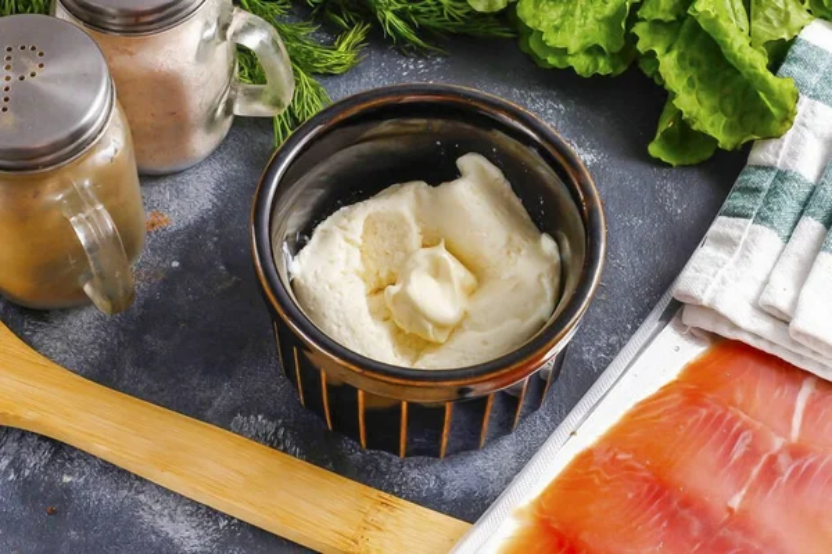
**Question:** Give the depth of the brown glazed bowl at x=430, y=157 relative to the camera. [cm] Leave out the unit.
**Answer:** 49.1

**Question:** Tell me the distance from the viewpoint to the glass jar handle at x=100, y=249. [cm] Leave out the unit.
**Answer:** 45.1

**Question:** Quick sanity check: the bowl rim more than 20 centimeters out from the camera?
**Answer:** Yep.

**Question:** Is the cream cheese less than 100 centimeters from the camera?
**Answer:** Yep.

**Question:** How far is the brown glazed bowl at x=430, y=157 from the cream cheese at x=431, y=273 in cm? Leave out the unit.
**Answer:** 4.4

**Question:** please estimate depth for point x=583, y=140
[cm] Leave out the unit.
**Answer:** 53.9

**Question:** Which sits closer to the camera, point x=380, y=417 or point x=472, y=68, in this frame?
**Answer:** point x=380, y=417

